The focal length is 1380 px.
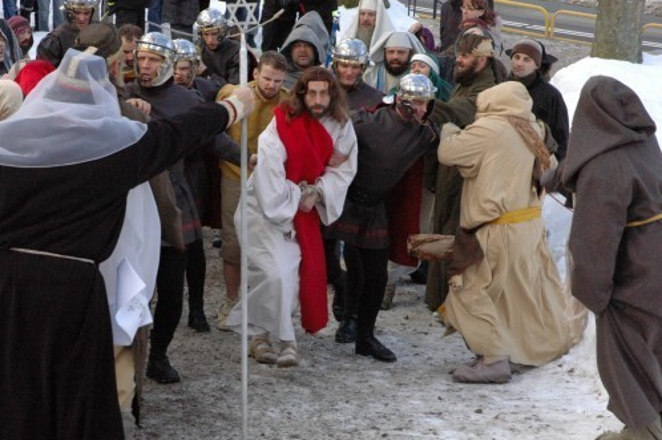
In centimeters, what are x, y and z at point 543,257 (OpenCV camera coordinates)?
(137, 24, 897)

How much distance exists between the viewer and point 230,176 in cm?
952

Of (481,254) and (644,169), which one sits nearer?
(644,169)

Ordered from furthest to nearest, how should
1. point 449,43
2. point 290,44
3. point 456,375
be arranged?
1. point 449,43
2. point 290,44
3. point 456,375

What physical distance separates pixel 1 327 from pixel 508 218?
3.97m

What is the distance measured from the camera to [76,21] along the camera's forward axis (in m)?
11.4

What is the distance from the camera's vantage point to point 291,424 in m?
7.58

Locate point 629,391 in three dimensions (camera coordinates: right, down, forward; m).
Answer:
(1.44, 0.83, 6.70)

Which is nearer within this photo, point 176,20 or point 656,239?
point 656,239

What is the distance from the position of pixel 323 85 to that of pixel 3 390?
11.8ft

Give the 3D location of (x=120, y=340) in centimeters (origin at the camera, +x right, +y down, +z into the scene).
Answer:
(-92, 53, 598)

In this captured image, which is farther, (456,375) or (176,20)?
(176,20)

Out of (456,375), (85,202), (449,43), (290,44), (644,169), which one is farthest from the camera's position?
(449,43)

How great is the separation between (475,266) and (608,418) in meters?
1.42

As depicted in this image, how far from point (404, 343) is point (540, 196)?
4.82 feet

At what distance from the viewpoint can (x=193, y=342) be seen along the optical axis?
9263 millimetres

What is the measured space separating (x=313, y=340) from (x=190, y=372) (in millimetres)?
1196

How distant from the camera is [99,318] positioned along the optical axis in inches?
222

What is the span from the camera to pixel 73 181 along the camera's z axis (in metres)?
5.56

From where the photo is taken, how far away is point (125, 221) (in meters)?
5.99

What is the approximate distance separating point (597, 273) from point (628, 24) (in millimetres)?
11987

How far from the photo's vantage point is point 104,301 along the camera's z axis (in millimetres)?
5690

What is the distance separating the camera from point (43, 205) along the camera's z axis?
5528 mm
